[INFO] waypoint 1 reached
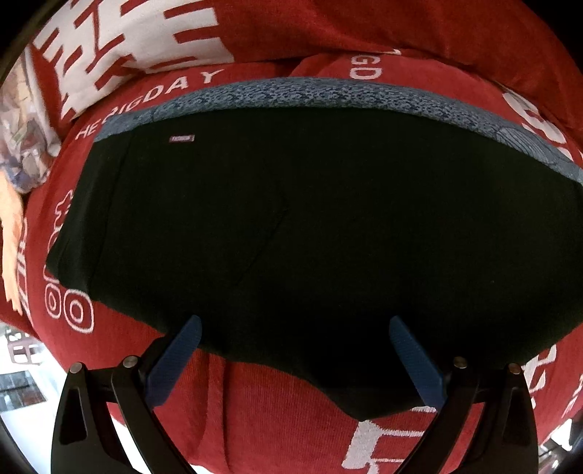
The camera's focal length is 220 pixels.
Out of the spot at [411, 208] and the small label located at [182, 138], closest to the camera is the spot at [411, 208].
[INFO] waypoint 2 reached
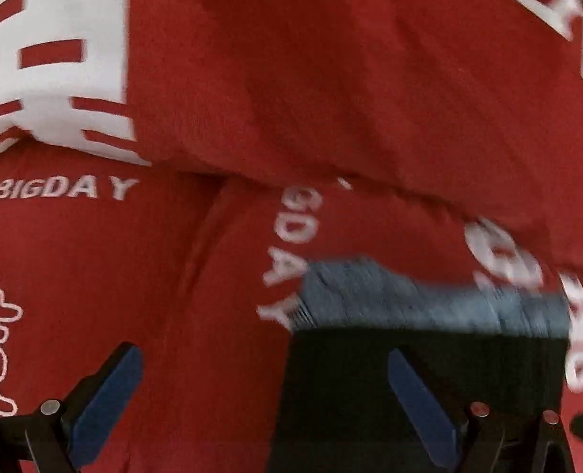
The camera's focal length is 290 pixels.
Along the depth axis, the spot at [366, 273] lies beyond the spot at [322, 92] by 0.06 m.
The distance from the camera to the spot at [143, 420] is 0.17 m.
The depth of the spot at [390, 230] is 0.26 m.
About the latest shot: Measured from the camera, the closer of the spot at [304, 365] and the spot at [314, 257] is the spot at [304, 365].
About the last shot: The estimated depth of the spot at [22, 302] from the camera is 0.17 m.
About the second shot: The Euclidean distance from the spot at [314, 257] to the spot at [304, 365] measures 0.09 m.
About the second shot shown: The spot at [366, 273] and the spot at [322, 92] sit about 0.15 m from each other.
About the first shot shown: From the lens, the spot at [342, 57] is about 0.17 m away.
